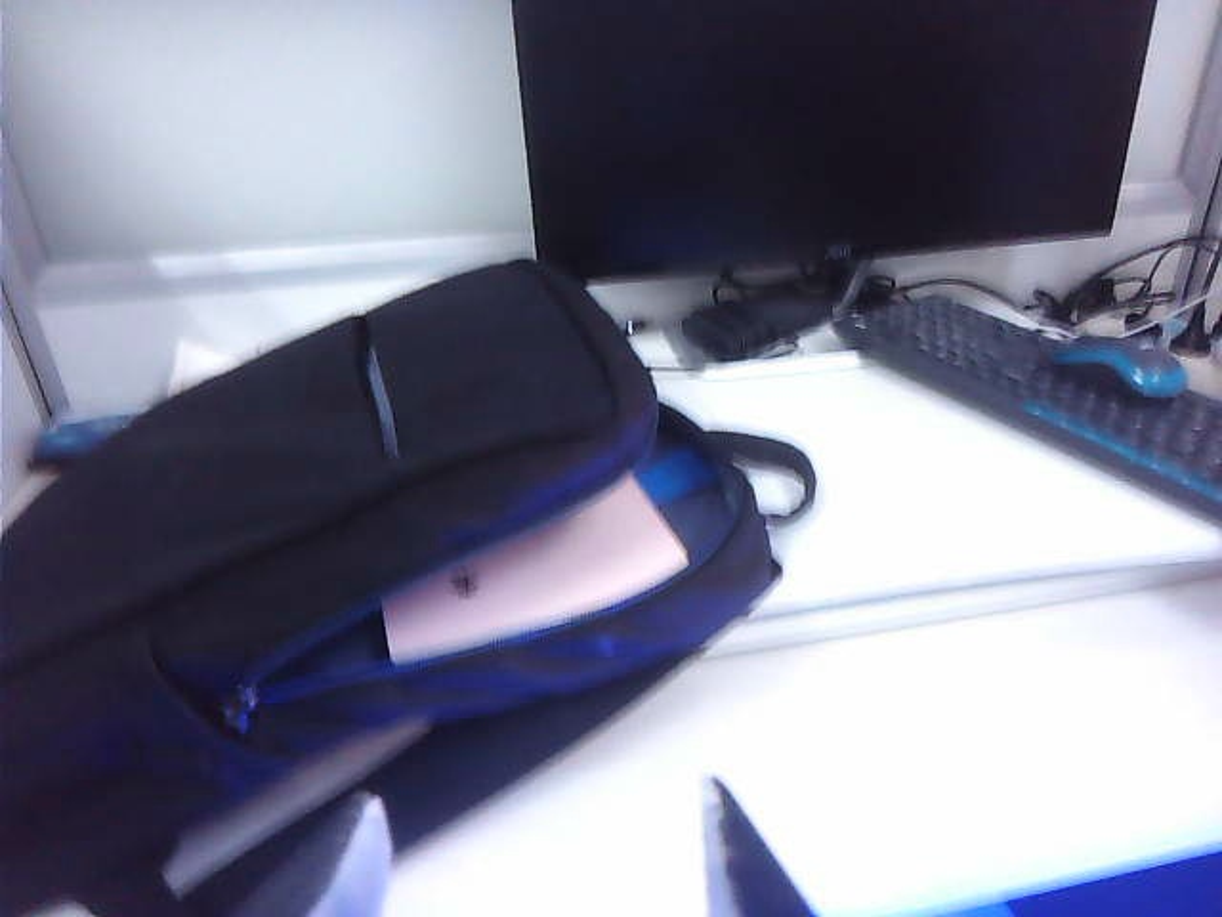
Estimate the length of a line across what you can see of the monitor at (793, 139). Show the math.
True span ≈ 52.8 cm
Edges: (527, 139), (1129, 139)
Span in the image = 1129 - 527 = 602 px
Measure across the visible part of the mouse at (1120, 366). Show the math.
True span ≈ 3.7 cm
Edges: (1114, 387), (1129, 340)
Span in the image = sqrt((1129 - 1114)^2 + (387 - 340)^2) = 49 px
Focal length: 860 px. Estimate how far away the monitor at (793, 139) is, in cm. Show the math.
Distance = focal length * true span / span in the image = 860 * 52.8 / 602 = 75.4 cm
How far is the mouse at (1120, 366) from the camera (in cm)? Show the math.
Distance = focal length * true span / span in the image = 860 * 3.7 / 49 = 64.9 cm
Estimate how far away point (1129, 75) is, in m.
0.741
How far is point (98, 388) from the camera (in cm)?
81.4
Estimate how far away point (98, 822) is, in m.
0.377
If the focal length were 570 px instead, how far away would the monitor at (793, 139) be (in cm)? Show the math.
Distance = focal length * true span / span in the image = 570 * 52.8 / 602 = 50.0 cm
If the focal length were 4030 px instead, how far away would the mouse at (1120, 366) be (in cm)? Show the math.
Distance = focal length * true span / span in the image = 4030 * 3.7 / 49 = 304.3 cm
